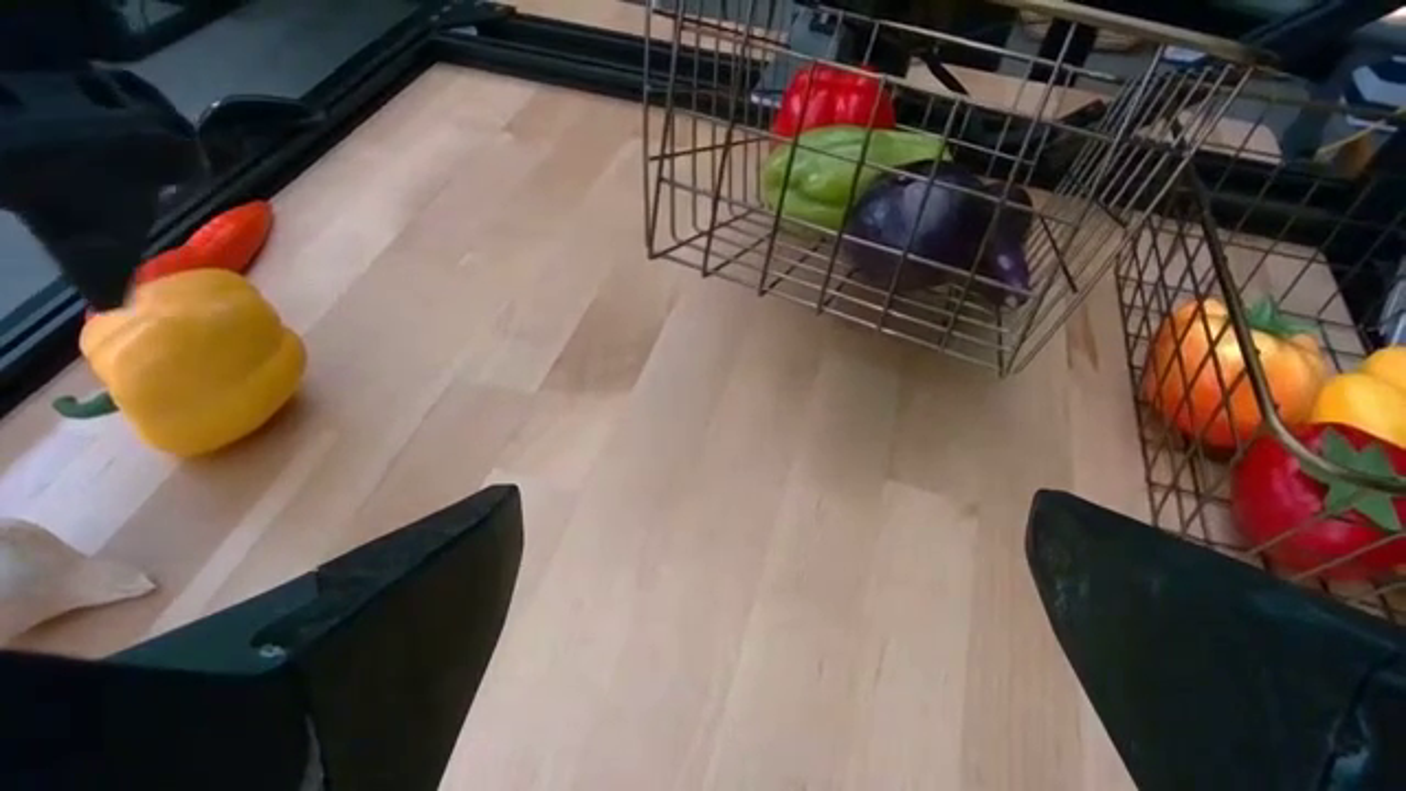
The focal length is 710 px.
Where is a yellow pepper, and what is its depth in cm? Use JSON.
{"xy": [198, 359], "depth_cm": 31.3}
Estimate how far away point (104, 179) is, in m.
0.204
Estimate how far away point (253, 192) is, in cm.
45.6
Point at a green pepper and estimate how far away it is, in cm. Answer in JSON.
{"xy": [822, 187], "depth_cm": 36.9}
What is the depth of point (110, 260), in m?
0.242
